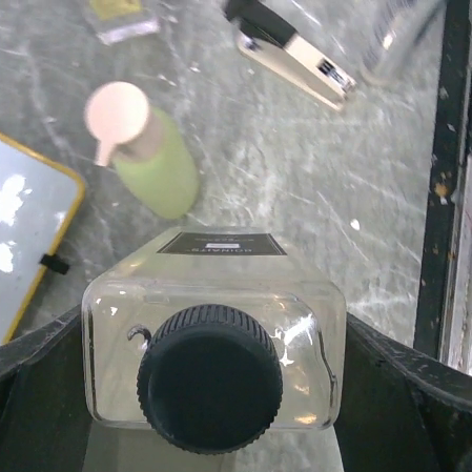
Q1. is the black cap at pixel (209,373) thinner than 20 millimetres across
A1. No.

